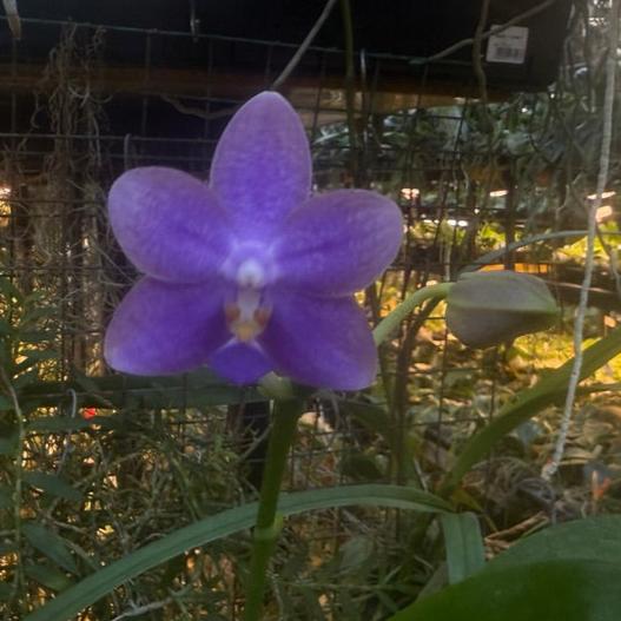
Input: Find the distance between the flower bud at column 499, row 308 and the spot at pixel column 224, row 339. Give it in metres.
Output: approx 0.068 m
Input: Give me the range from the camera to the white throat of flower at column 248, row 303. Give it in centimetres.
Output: Around 28.0 cm.
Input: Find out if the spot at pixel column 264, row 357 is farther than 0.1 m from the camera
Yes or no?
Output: yes
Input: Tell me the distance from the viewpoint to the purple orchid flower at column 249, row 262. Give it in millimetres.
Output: Roughly 279 mm from the viewpoint.
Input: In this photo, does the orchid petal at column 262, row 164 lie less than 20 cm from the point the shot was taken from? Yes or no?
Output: no
